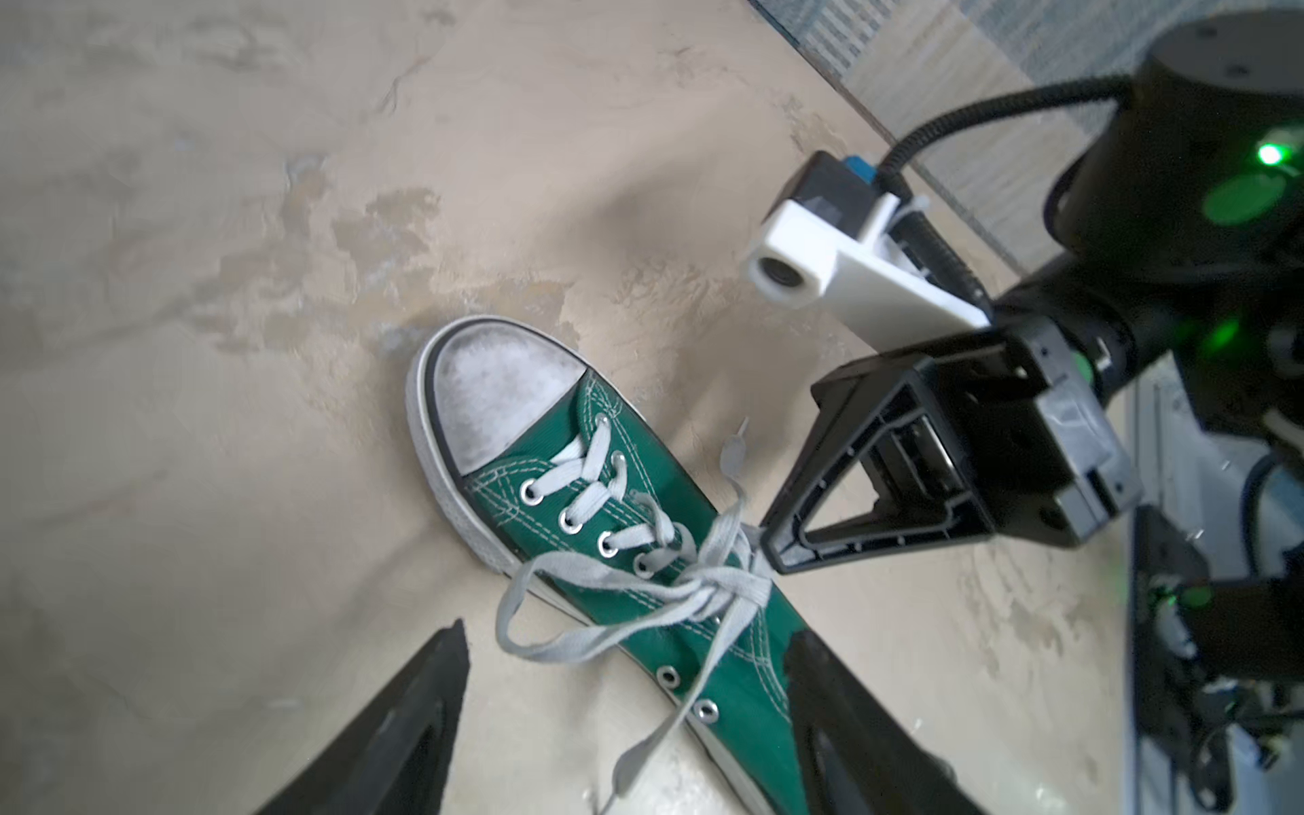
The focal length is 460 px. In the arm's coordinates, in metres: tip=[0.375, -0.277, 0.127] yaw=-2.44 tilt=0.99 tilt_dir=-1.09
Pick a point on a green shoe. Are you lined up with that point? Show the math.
Green shoe: pixel (559, 485)
Where the gripper would land if lowered vertically: (565, 656)
Error right in the picture ~ -0.003 m
Error up in the picture ~ 0.054 m
Picture right, in the arm's axes = (cos(yaw), sin(yaw)) = (cos(-2.44), sin(-2.44)) = (-0.764, -0.645)
Picture up, in the arm's axes = (-sin(yaw), cos(yaw)) = (0.645, -0.764)
Move = error right * picture right + error up * picture up = -0.003 * (-0.764, -0.645) + 0.054 * (0.645, -0.764) = (0.037, -0.039) m
Goal = tip + move = (0.375, -0.277) + (0.037, -0.039) = (0.412, -0.316) m
Distance to move = sqrt(0.037**2 + (-0.039)**2) = 0.054 m
Lined up (within 0.02 m)? 0.054 >= 0.02, so no
